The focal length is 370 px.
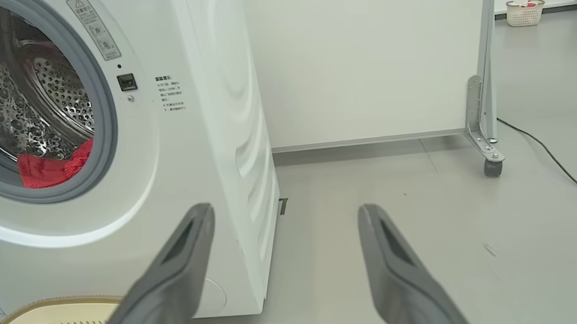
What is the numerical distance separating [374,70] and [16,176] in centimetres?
81.2

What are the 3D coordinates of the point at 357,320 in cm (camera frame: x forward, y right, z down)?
(60.4, 11.2, 26.1)

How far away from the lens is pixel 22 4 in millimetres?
410

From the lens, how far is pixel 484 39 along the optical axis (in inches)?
37.06

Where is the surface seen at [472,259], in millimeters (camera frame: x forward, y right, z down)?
(693, 339, 180)

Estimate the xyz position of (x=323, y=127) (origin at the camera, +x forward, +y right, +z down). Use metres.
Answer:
(1.058, 0.096, -0.095)

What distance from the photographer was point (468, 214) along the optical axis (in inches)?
31.87

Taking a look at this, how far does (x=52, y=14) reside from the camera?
42.2 cm

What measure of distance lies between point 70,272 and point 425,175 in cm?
82.5

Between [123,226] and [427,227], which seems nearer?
[123,226]

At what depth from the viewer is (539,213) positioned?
777mm

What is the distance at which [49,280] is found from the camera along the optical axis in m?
0.595

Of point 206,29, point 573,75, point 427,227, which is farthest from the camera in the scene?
point 573,75

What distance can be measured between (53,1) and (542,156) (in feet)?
3.527

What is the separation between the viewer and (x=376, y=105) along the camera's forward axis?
1022 mm

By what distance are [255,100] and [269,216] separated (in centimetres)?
25.2

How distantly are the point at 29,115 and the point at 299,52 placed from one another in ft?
2.026

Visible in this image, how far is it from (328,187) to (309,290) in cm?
36.3

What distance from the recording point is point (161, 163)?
0.484 metres

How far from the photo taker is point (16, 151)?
1.924 feet

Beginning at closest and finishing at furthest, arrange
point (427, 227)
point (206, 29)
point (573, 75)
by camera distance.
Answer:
point (206, 29), point (427, 227), point (573, 75)

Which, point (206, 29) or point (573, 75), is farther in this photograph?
point (573, 75)

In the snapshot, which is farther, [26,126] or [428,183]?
[428,183]
